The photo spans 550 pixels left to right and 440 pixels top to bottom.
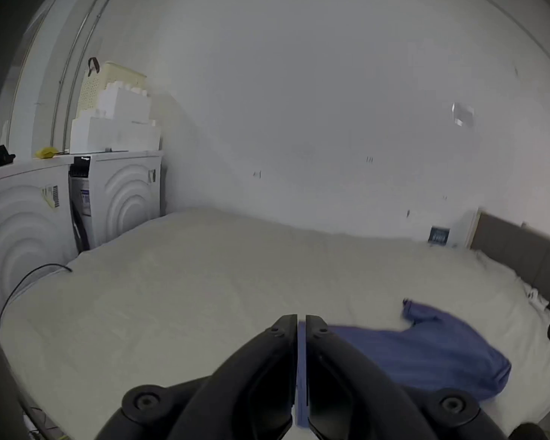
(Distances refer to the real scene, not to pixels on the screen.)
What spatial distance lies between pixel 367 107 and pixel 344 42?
463 mm

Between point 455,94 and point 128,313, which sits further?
point 455,94

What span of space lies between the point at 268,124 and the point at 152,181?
0.752 metres

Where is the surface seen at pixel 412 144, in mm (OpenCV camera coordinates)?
(845, -480, 1091)

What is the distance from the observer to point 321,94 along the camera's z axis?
3.564ft

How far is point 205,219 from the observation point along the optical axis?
110.9 cm

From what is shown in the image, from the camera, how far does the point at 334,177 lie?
1.202 metres

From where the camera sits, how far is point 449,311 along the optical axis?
0.476m

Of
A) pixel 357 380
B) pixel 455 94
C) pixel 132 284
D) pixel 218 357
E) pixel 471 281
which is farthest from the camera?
pixel 455 94

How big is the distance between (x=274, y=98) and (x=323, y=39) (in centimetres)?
50.8

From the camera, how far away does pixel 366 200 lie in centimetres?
121.2

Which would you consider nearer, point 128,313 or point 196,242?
point 128,313

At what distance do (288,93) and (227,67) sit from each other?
43.4 centimetres

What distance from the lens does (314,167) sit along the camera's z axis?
3.940 ft

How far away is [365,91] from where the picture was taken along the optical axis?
104.8 cm

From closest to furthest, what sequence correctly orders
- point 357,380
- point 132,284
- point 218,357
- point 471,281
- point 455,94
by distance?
point 357,380 < point 218,357 < point 132,284 < point 471,281 < point 455,94

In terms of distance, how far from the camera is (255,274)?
0.647 metres

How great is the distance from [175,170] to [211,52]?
2.687ft

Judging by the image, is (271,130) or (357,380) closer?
(357,380)

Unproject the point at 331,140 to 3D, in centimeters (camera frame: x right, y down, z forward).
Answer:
(31.6, -46.1, 115.1)

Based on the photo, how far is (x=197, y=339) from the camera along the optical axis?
0.378m

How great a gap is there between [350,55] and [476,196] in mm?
1343

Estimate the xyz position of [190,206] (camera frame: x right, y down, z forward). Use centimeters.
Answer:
(-56.2, -8.8, 135.1)
